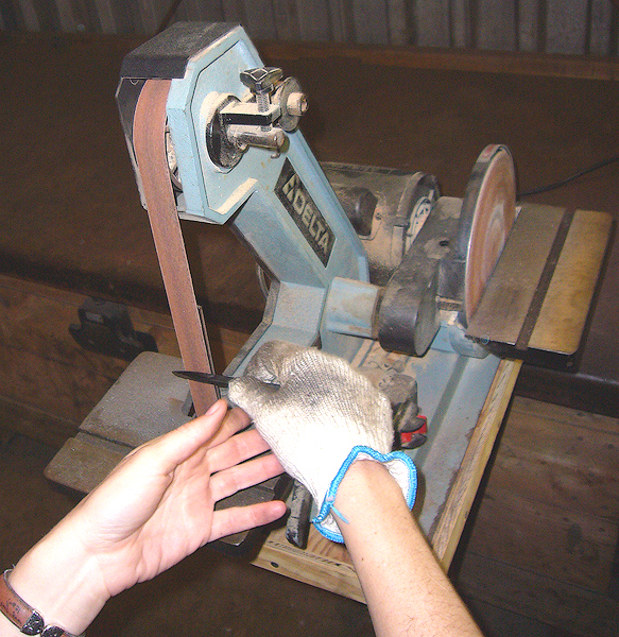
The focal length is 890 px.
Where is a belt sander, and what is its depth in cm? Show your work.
Location: (332, 257)
Opposite edges: (137, 181), (574, 350)
Apparent span = sqrt((574 - 137)^2 + (350 - 181)^2) = 469 px
Physical span ≈ 48.1 cm
Distance from the camera = focal length * physical span / apparent span = 890 * 48.1 / 469 = 91.3 cm
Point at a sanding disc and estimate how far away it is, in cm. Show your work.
Location: (486, 221)
Opposite edges: (467, 321), (499, 147)
Apparent span = sqrt((499 - 467)^2 + (321 - 147)^2) = 177 px
Physical span ≈ 18.5 cm
Distance from the camera = focal length * physical span / apparent span = 890 * 18.5 / 177 = 93.0 cm
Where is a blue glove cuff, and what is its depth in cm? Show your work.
Location: (394, 468)
Opposite edges: (312, 521), (409, 458)
Apparent span = sqrt((409 - 312)^2 + (521 - 458)^2) = 116 px
Physical span ≈ 9.8 cm
Distance from the camera = focal length * physical span / apparent span = 890 * 9.8 / 116 = 75.2 cm
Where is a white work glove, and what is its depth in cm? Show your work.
Location: (320, 422)
Opposite edges: (256, 354), (409, 506)
Apparent span = sqrt((409 - 256)^2 + (506 - 354)^2) = 216 px
Physical span ≈ 18.7 cm
Distance from the camera = focal length * physical span / apparent span = 890 * 18.7 / 216 = 77.1 cm
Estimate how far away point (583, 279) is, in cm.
93.3
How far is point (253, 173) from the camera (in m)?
0.81
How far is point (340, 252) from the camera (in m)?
0.97
